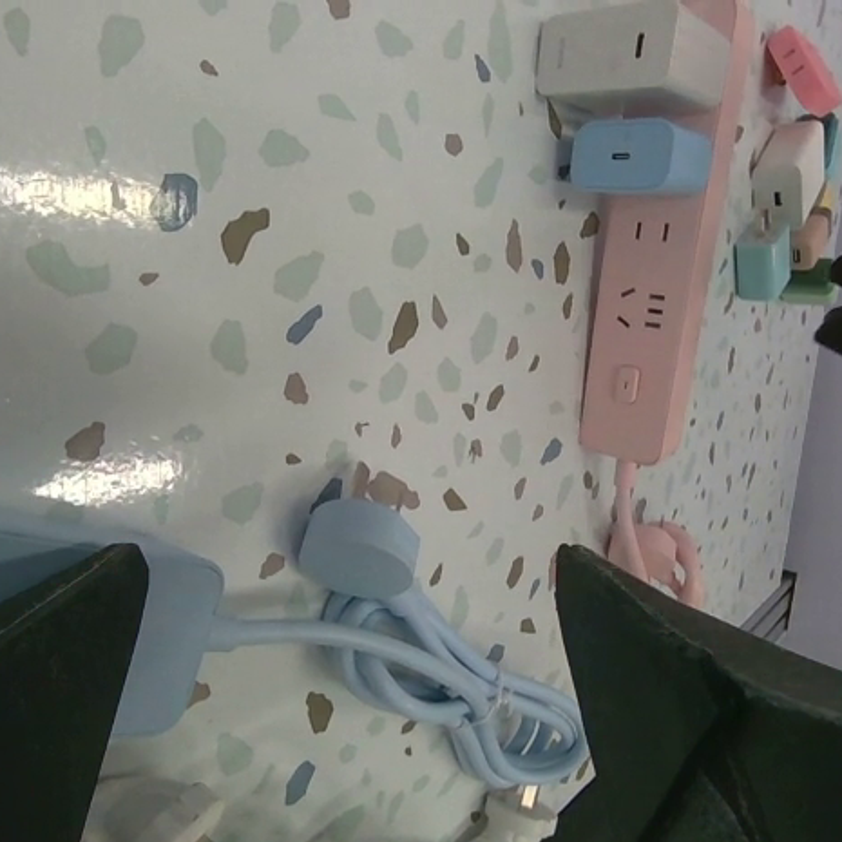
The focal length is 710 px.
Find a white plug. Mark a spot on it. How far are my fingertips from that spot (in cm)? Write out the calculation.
Where the fingertips would meet: at (347, 557), depth ≈ 14.8 cm
White plug: at (634, 58), depth ≈ 25.7 cm
Forward = object depth − fingertip depth = 25.7 − 14.8 = 10.9 cm
Right of the fingertips ≈ 9.9 cm
Down from the fingertips ≈ -16.5 cm
Straight-line distance = √(forward² + right² + down²) = √(10.9² + 9.9² + (-16.5)²) = 22.1 cm
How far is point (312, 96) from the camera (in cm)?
20.2
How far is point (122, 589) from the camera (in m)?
0.134
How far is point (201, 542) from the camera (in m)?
0.200
